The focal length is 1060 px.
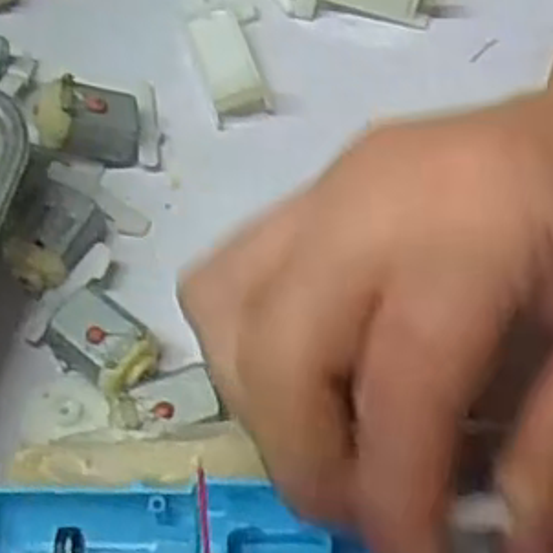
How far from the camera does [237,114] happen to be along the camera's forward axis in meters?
0.315

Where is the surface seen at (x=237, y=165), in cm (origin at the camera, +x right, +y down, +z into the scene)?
(-1.2, -3.2, 31.0)

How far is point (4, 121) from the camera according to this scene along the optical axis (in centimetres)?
26.3

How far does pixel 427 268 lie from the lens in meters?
0.191

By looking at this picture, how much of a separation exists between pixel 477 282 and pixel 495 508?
0.145 feet

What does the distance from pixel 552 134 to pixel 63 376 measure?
0.143 m

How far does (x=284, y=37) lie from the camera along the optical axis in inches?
12.97

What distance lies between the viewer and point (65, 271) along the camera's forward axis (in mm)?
282

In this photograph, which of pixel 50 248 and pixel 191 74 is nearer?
pixel 50 248

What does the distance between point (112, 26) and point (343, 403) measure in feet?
0.587

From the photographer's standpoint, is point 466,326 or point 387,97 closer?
point 466,326

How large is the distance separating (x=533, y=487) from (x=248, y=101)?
15.7 cm

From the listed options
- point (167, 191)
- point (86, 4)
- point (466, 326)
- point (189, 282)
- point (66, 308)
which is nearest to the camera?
point (466, 326)

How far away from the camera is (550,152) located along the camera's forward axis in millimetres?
198

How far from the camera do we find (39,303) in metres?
0.286

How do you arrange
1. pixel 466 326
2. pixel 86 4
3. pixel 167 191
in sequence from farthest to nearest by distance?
pixel 86 4 > pixel 167 191 > pixel 466 326

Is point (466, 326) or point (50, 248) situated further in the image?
point (50, 248)

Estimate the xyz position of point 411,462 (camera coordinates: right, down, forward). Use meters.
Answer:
(0.024, 0.033, 0.189)

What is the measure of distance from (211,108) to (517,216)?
0.472 ft

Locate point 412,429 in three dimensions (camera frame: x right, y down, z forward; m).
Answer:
(0.024, 0.027, 0.189)

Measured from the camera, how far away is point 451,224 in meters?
0.192

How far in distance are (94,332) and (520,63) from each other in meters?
0.153

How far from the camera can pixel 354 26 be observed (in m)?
0.330
